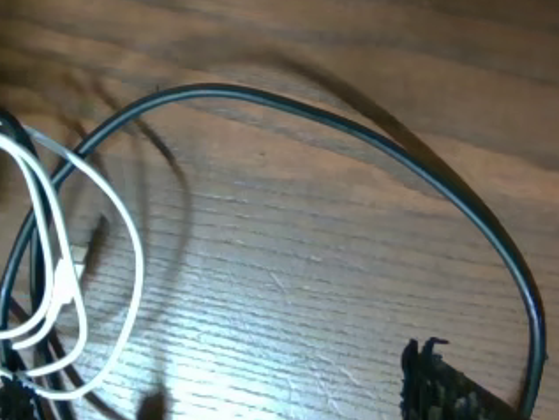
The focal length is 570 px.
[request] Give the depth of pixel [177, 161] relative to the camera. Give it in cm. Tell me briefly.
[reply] About 21.4cm from the camera.
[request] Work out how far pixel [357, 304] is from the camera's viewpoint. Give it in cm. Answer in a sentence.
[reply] I'd estimate 21.3cm.
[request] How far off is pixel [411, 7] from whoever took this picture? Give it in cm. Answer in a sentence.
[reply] I'd estimate 19.9cm.
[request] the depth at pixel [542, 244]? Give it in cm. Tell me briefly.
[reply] Estimated at 20.4cm.
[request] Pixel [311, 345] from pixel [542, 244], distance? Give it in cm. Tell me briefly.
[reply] Approximately 8.6cm.
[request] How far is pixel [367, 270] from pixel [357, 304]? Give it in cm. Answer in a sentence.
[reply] The distance is about 1.3cm.
